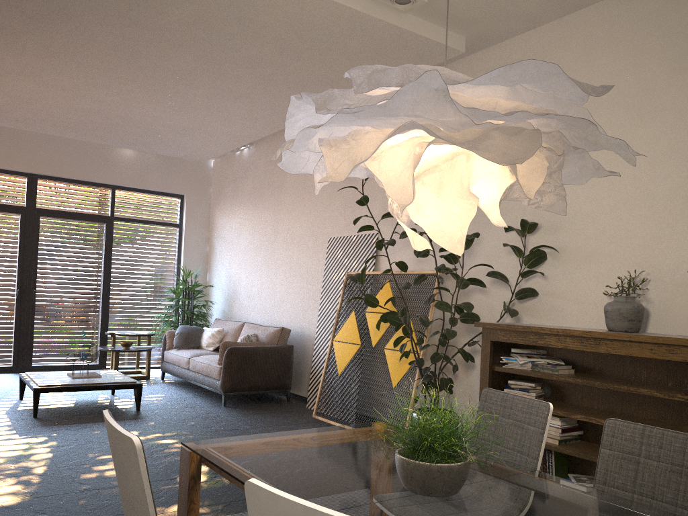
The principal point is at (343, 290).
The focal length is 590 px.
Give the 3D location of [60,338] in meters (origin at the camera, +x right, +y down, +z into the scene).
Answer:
(-4.29, 0.72, 9.02)

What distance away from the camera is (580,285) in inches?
171

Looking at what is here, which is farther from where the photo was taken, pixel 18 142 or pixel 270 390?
pixel 18 142

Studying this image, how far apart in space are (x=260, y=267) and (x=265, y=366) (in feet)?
6.46

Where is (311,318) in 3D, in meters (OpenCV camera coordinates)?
(-0.40, 0.34, 7.36)

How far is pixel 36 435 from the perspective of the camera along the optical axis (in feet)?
16.8

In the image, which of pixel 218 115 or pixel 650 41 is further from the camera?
pixel 218 115

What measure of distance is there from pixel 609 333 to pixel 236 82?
14.1 feet

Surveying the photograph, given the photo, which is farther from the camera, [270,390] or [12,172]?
[12,172]

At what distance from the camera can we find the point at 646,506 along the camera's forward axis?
5.92 feet

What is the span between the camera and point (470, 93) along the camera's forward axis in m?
1.65

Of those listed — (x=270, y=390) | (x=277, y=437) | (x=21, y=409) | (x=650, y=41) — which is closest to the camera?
(x=277, y=437)

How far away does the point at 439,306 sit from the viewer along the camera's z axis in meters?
4.59

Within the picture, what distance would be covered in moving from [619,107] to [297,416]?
13.9ft

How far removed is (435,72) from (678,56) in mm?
3361

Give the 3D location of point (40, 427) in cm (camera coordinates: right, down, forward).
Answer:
(-275, 124, 540)

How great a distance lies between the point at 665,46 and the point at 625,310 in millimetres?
1777

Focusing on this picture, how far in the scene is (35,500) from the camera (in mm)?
3570

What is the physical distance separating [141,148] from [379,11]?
5.62 m

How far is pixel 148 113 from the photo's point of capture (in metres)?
7.17

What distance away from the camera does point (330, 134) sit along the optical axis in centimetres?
186

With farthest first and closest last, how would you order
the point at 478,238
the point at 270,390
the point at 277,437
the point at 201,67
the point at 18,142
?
the point at 18,142 > the point at 270,390 > the point at 201,67 > the point at 478,238 > the point at 277,437

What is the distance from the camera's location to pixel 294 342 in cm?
767
